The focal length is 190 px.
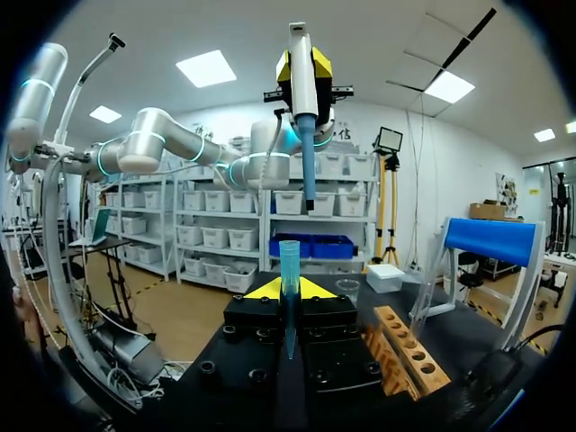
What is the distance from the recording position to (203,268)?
210.5cm

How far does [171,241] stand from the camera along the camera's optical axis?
2353 mm

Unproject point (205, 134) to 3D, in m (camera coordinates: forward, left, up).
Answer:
(2.548, 1.327, 1.163)

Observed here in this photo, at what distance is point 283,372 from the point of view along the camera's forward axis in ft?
0.781

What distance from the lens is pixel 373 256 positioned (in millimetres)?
1775

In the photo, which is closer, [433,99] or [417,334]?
[417,334]

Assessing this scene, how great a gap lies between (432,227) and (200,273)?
3.301 m

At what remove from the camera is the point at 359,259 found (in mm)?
1835

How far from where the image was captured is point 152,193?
80.27 inches

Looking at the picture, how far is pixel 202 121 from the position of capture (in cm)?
257.4

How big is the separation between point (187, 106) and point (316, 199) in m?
2.624

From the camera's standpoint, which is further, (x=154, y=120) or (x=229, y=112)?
(x=229, y=112)

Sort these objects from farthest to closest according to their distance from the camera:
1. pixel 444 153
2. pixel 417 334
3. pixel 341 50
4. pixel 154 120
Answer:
pixel 444 153, pixel 341 50, pixel 154 120, pixel 417 334

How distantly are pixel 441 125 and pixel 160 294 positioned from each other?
4.773 metres

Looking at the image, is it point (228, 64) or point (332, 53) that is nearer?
point (332, 53)

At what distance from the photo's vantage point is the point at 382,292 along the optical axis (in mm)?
551

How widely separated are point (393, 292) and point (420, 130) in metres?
2.858

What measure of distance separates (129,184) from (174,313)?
262.3 cm

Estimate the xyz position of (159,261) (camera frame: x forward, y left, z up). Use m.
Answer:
(2.354, 2.053, -0.797)

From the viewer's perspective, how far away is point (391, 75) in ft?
5.266

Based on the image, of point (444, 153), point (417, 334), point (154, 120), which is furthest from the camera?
point (444, 153)

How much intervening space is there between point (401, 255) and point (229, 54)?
10.897 ft

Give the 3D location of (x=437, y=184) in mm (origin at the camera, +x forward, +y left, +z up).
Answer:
(2277, -2249, 388)
